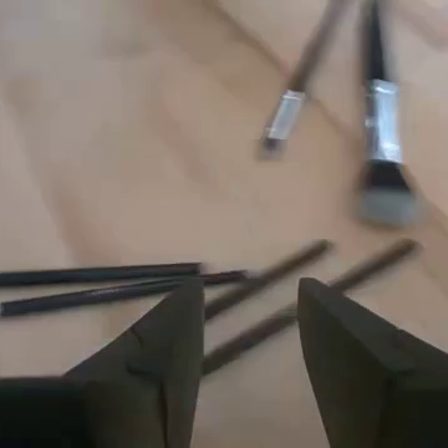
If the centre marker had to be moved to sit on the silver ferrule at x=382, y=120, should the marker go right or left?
right
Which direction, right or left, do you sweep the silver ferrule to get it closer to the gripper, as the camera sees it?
left
